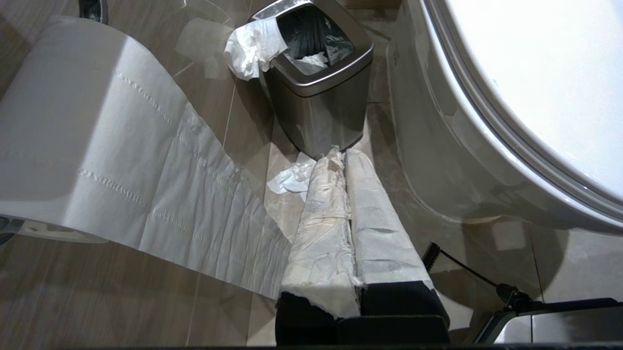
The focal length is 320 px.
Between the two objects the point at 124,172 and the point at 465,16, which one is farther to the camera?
the point at 465,16

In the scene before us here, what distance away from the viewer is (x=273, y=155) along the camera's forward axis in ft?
2.715

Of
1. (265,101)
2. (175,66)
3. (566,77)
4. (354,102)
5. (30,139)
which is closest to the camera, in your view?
(30,139)

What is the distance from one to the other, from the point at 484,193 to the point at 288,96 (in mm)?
371

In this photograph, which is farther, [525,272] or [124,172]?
[525,272]

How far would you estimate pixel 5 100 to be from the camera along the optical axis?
0.143 metres

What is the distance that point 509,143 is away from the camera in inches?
12.45

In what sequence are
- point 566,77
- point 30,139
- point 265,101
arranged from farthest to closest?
point 265,101
point 566,77
point 30,139

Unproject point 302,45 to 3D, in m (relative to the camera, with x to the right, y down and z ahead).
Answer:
(-0.023, -0.303, 0.702)

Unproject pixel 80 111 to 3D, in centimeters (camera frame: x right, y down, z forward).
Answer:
(-10.8, -3.2, 14.4)

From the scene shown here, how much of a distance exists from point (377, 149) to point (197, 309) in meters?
0.556

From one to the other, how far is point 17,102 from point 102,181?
50 mm

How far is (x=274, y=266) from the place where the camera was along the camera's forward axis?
1.543 feet

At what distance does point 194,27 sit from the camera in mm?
410

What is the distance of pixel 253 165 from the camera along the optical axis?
0.696 m

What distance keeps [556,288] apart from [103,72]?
82.1 centimetres

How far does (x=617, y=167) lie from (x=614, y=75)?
0.105 m

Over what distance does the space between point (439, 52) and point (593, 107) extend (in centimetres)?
17.0

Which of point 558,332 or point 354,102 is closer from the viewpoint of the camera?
point 558,332

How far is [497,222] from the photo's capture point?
2.287ft

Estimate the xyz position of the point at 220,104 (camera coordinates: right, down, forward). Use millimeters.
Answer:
(-149, -123, 508)

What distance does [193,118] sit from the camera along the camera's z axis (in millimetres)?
218

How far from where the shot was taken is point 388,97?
87.2cm
